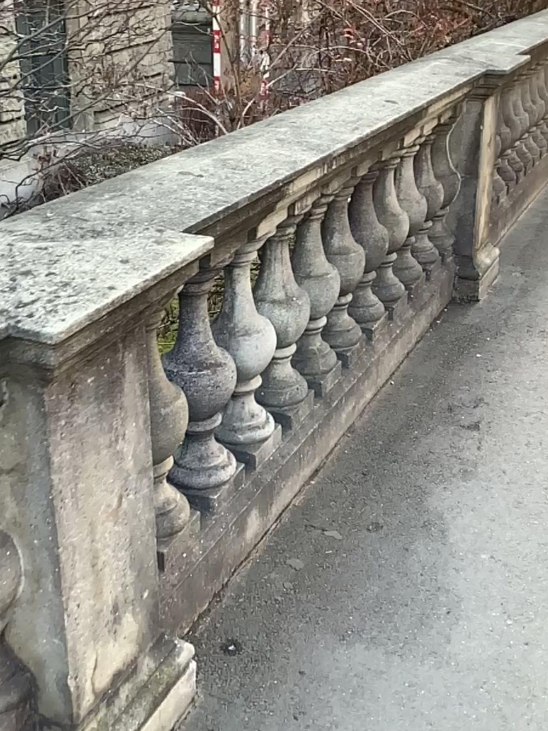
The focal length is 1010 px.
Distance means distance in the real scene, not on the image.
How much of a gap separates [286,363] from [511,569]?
2.68ft

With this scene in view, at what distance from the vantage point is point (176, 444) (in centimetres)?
251

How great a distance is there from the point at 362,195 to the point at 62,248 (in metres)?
1.83

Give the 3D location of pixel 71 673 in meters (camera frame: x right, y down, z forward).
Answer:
(-0.37, 0.56, 1.88)

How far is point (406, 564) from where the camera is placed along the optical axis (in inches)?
109

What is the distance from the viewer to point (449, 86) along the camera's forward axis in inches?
148

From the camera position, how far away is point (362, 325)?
3564 mm

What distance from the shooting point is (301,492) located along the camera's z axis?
9.98 feet

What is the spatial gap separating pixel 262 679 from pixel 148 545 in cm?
48

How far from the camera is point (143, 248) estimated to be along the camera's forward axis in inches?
69.2

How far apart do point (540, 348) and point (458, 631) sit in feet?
6.05

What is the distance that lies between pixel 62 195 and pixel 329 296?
1285mm

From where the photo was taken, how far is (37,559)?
5.82 ft

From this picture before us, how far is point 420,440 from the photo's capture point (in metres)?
3.40

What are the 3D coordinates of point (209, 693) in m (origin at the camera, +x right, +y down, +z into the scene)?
(-0.14, 0.71, 2.29)

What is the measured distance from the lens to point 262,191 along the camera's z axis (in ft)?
7.51

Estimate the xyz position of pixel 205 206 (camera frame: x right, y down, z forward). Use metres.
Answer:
(-0.14, -0.33, 2.05)
